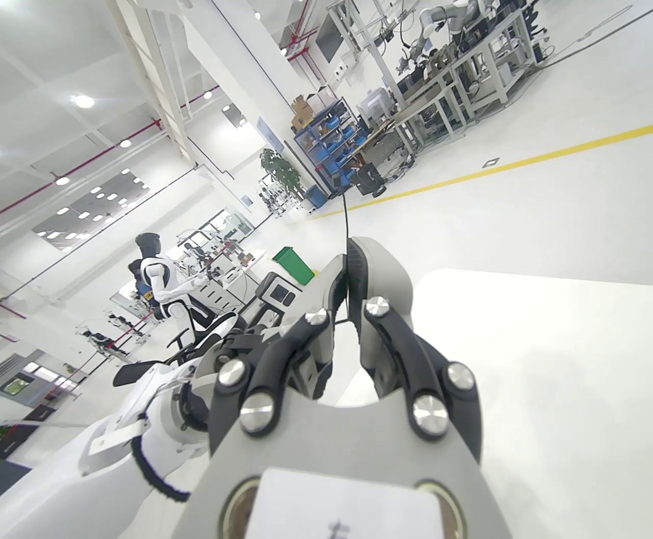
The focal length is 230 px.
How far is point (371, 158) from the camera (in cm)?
405.3
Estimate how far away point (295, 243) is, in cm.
436.1
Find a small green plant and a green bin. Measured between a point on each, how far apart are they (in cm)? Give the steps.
Small green plant: pixel (273, 163), depth ≈ 515.8 cm
Green bin: pixel (286, 257), depth ≈ 252.8 cm
Offset in the image plane ≈ 230.6 cm
Depth offset = 515.8 - 252.8 = 263.0 cm
Straight-line distance = √(offset in the image plane² + depth offset²) = √(230.6² + 263.0²) = 349.8 cm
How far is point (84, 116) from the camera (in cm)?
472.9
